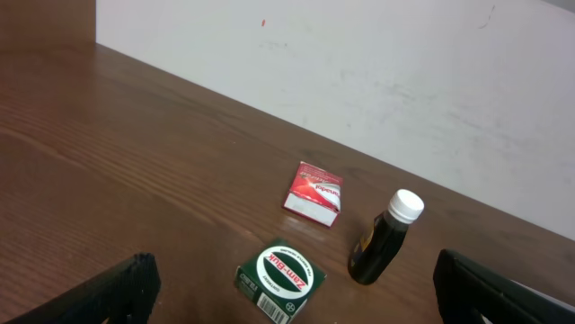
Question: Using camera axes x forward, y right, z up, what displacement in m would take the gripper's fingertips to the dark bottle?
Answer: (0.204, 0.089, -0.055)

